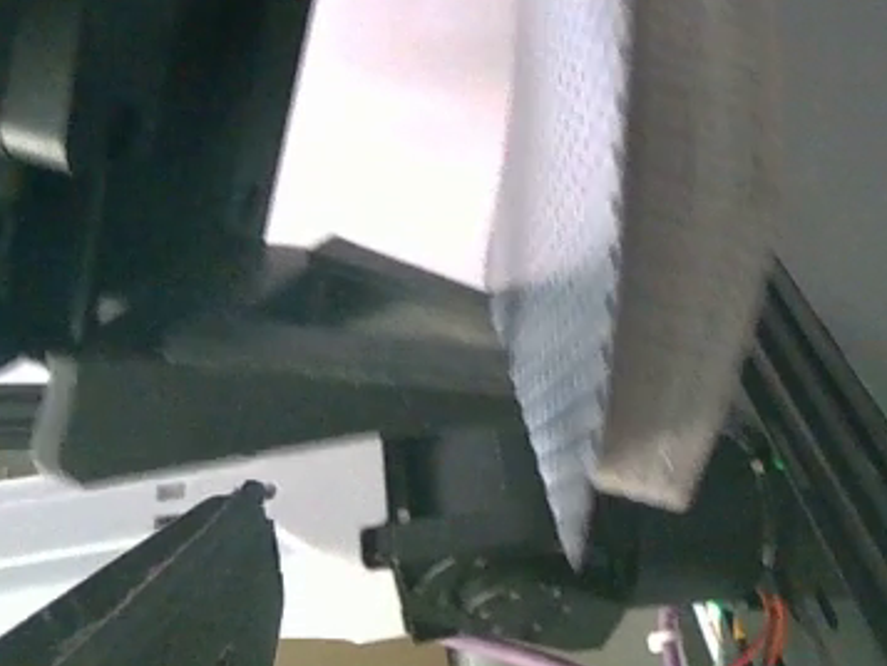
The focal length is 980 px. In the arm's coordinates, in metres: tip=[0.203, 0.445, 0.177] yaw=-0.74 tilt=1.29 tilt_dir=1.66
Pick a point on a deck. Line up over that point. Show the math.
Deck: at (659, 224)
Where the gripper would land: right of the picture
Offset right in the picture ≈ 0.011 m (measured parallel to the ground, though from here the point appears left of the landing spot)
Offset up in the picture ≈ 0.030 m
Picture right, in the arm's axes = (cos(yaw), sin(yaw)) = (cos(-0.74), sin(-0.74)) = (0.738, -0.674)
Picture up, in the arm's axes = (-sin(yaw), cos(yaw)) = (0.674, 0.738)
Move = offset right · picture right + offset up · picture up = 0.011 · (0.738, -0.674) + 0.030 · (0.674, 0.738) = (0.028, 0.015) m
Target = tip + move = (0.203, 0.445) + (0.028, 0.015) = (0.231, 0.460) m
Length of the move = √(0.028² + 0.015²) = 0.032 m
Lined up already (within 0.02 m)? 0.032 ≥ 0.02, so no
